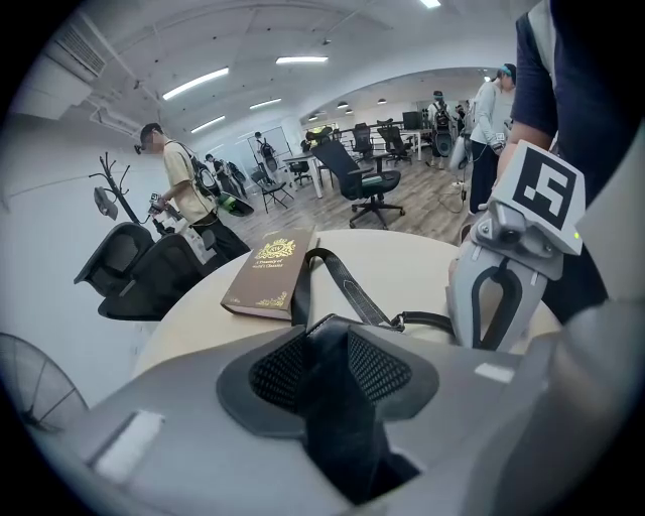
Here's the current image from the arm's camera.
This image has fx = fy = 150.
- the spot at pixel (324, 189) depth value: 2.50 m
- the spot at pixel (339, 295) depth value: 0.26 m
- the spot at pixel (426, 212) depth value: 1.41 m
- the spot at pixel (296, 179) depth value: 2.90 m
- the spot at pixel (243, 151) depth value: 3.06 m
- the spot at pixel (376, 141) depth value: 2.84 m
- the spot at pixel (412, 147) depth from viewpoint: 2.69 m
